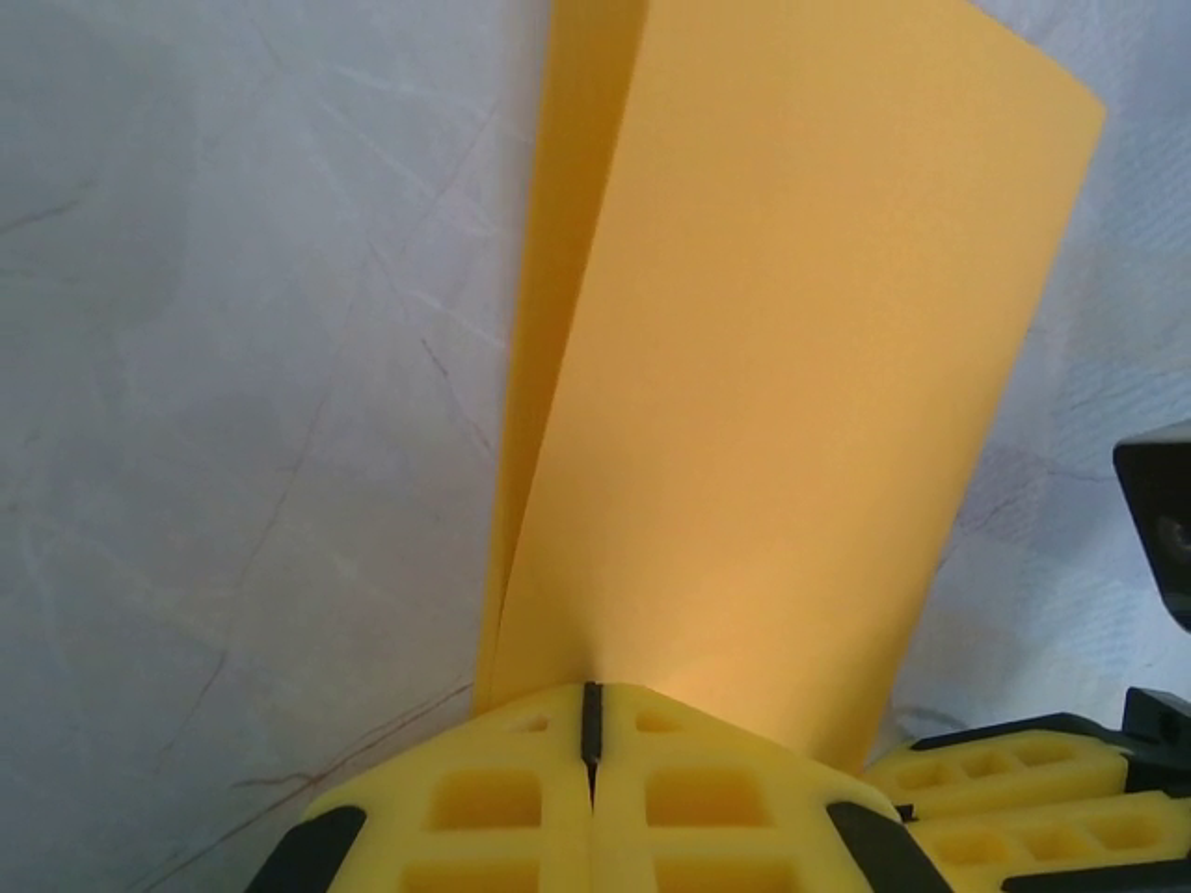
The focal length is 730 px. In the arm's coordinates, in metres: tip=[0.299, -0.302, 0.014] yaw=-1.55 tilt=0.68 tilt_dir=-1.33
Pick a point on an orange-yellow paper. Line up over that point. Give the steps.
Orange-yellow paper: pixel (842, 186)
Spot straight below the gripper: (581, 717)
Gap right in the image ≈ 0.039 m
Gap up in the image ≈ 0.065 m
Image right, in the arm's axes = (cos(yaw), sin(yaw)) = (cos(-1.55), sin(-1.55)) = (0.021, -1.000)
Image up, in the arm's axes = (-sin(yaw), cos(yaw)) = (1.000, 0.021)
Move = gap right * image right + gap up * image up = 0.039 * (0.021, -1.000) + 0.065 * (1.000, 0.021) = (0.066, -0.038) m
Target = tip + move = (0.299, -0.302) + (0.066, -0.038) = (0.365, -0.340) m
Length of the move = sqrt(0.066^2 + (-0.038)^2) = 0.076 m
Lined up before the move (within 0.02 m)? 0.076 >= 0.02, so no
